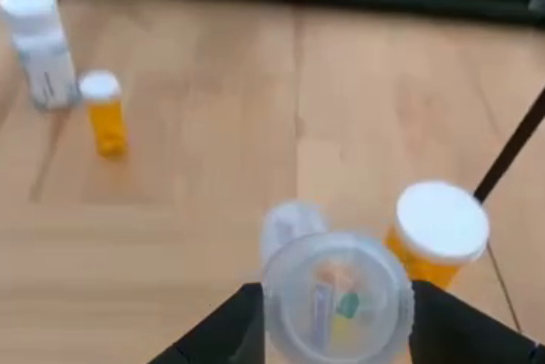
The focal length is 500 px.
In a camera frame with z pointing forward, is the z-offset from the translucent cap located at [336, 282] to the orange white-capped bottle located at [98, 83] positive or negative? positive
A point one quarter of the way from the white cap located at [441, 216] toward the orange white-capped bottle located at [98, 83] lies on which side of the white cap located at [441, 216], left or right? left
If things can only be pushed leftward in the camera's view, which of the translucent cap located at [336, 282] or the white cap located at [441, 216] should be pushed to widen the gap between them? the translucent cap
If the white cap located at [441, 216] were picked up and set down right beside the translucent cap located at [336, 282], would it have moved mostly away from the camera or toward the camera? toward the camera
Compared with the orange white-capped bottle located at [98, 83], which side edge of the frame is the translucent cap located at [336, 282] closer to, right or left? right
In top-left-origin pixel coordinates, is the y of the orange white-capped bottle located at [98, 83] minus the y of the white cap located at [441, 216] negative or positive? negative
